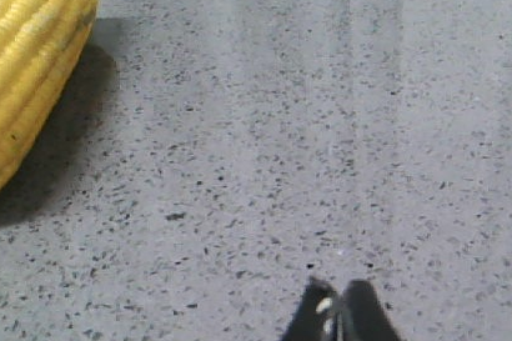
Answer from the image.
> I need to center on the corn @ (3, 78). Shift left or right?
Left
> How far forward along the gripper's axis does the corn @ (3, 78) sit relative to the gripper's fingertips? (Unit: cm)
Approximately 10 cm
